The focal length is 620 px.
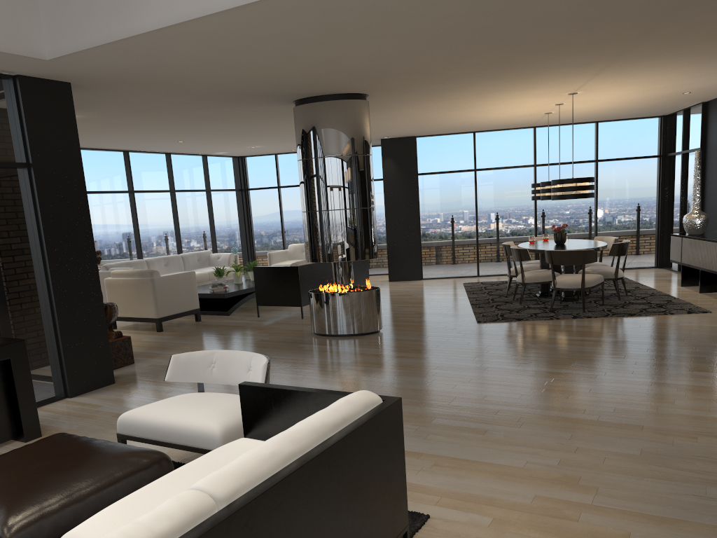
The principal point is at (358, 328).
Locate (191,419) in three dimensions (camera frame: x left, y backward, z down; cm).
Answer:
(90, -334, 50)

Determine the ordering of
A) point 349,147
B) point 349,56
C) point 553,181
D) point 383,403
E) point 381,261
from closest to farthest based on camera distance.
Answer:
1. point 383,403
2. point 349,56
3. point 349,147
4. point 553,181
5. point 381,261

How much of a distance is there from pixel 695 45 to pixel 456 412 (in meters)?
4.10

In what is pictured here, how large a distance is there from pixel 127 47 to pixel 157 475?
3212 millimetres

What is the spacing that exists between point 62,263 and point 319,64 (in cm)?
283

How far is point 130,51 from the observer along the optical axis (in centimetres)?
455

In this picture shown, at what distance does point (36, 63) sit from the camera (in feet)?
15.4

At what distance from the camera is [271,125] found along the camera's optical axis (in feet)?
29.2

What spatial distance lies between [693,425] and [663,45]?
11.7 feet

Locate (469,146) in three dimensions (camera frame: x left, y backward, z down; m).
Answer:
(-2.09, -11.65, -3.43)

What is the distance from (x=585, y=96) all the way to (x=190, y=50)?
18.5 feet

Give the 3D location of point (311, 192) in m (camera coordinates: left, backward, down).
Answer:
(0.54, -7.11, -1.56)

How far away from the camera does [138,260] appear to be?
10.8m

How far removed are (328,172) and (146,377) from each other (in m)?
2.98

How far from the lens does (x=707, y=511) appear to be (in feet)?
9.51

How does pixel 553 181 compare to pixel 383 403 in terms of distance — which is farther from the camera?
pixel 553 181

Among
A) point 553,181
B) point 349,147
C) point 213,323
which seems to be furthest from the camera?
point 213,323

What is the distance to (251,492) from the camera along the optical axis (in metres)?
1.73

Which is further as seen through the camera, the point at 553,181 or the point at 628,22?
the point at 553,181

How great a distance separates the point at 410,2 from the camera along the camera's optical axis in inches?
152

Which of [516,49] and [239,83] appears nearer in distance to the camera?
[516,49]

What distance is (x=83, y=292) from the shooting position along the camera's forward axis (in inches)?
220

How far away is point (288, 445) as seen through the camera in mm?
1944
